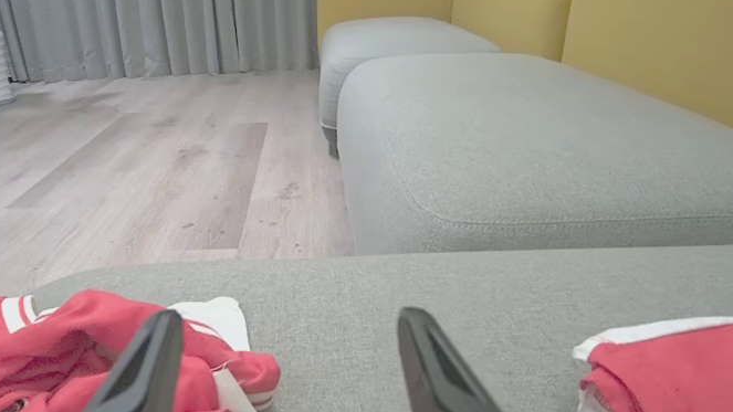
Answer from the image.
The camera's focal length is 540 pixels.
From the camera, how far is the point at (112, 309) (m)? Answer in JSON. Answer: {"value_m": 0.23}
Work out how far the point at (481, 27) is from the camera's viewpoint. (in m) Answer in JSON. Answer: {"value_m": 2.32}
How far is the point at (233, 115) from me, looking through this camera (m)? Answer in JSON. Answer: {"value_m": 2.51}
the depth at the point at (103, 186) (m)? Answer in JSON. Answer: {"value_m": 1.65}
How far does the camera sit from the point at (682, 286) (m)? Answer in JSON. Answer: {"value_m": 0.39}
Estimate how far from the lens the point at (367, 86) is. (in m) Answer in JSON. Answer: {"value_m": 1.30}
What's the distance from my viewpoint to the point at (77, 127) (m)? Answer in JSON. Answer: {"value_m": 2.35}
What distance separates the point at (682, 286) from the point at (77, 127) (m)? Answer in JSON. Answer: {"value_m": 2.51}
